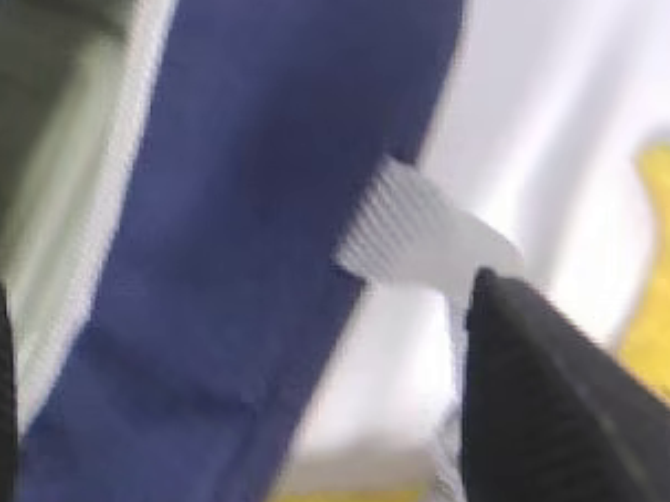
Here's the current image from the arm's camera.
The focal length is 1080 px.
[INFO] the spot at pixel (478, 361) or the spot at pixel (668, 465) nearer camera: The spot at pixel (668, 465)
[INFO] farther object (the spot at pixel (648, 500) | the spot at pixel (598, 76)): The spot at pixel (598, 76)
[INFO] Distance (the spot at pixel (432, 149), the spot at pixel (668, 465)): 22.1 cm
